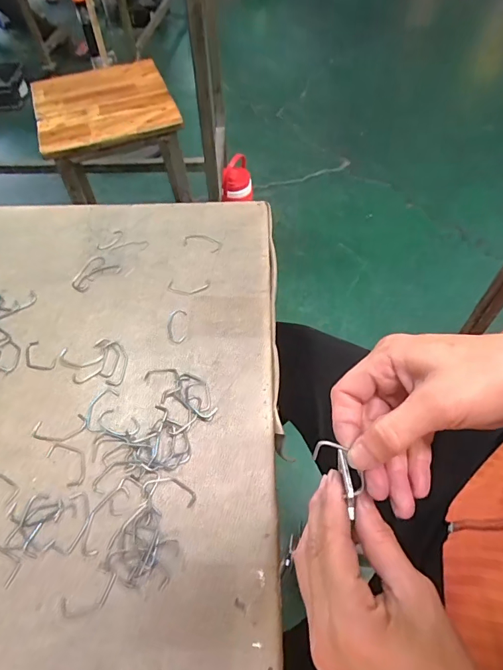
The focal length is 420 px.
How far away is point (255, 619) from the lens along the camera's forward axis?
0.864ft

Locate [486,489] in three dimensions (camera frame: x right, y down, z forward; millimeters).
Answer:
(171, 112, 309)

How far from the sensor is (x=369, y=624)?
0.187 m

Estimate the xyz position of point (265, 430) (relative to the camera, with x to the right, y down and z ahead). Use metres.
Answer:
(0.011, 0.076, 0.337)

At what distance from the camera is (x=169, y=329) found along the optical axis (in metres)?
0.392

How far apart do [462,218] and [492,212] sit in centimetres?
14.6

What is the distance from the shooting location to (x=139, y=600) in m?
0.276

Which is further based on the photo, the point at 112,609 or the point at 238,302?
the point at 238,302

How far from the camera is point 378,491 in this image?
0.226 meters

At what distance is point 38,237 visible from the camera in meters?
0.463

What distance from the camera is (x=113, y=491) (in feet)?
1.026

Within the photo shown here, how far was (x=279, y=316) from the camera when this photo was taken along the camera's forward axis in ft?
4.456

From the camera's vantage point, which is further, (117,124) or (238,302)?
(117,124)

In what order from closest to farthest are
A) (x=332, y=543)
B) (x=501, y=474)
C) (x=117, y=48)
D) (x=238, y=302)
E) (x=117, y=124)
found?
(x=332, y=543)
(x=501, y=474)
(x=238, y=302)
(x=117, y=124)
(x=117, y=48)

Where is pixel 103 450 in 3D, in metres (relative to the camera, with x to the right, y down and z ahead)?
(-0.116, 0.090, 0.331)

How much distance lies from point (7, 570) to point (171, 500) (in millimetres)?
116

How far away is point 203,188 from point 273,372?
42.76 inches

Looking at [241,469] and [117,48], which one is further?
[117,48]

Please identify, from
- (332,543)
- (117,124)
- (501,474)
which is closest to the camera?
(332,543)

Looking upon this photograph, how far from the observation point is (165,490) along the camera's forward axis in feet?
1.024

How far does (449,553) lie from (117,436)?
255mm

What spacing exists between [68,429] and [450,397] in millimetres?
280

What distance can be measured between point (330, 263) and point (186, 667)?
1340mm
